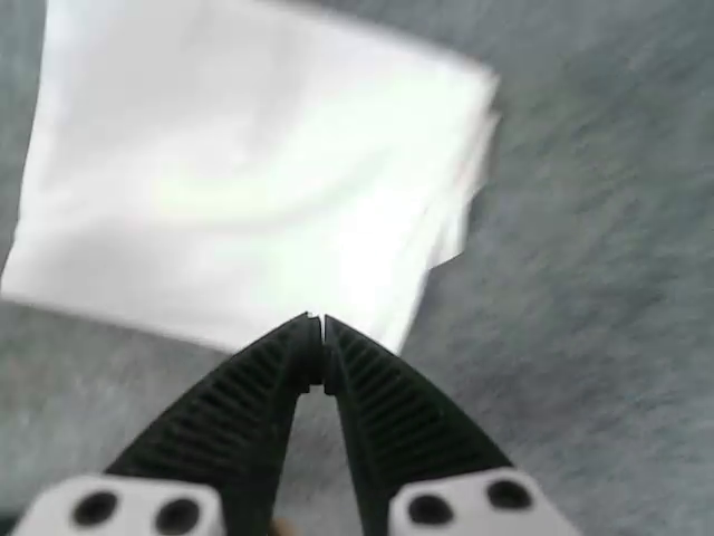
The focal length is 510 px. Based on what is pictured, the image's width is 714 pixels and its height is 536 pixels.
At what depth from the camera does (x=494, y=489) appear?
0.08 meters

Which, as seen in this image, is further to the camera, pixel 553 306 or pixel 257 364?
pixel 553 306

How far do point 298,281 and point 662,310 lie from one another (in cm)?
17.0

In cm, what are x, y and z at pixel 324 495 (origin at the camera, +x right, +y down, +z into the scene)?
(-1.5, 12.9, 28.2)

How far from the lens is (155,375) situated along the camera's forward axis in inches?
9.98

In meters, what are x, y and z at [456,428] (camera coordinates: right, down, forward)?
(0.019, 0.030, 0.093)

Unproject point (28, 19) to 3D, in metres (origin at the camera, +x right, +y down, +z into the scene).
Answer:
(-0.124, -0.093, 0.194)

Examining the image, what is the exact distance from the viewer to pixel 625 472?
0.27 meters

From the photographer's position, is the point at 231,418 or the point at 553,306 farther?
the point at 553,306

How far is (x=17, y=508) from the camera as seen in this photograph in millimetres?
285

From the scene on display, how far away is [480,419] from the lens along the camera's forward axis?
0.26m

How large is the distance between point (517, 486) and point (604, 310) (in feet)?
0.61

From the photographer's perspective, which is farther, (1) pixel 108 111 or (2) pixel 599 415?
(2) pixel 599 415

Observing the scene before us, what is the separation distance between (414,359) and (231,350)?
90 mm

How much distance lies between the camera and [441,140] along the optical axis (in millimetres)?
210

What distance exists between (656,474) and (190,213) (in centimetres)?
27.7

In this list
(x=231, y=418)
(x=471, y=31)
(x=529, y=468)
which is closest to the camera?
(x=231, y=418)

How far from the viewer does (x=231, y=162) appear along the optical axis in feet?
0.70

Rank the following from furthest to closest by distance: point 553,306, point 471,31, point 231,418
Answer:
point 553,306
point 471,31
point 231,418

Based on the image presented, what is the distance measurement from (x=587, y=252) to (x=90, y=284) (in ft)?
0.74

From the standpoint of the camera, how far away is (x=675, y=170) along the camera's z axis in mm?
214

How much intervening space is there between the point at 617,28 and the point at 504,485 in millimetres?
187

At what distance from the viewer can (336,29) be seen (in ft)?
0.64
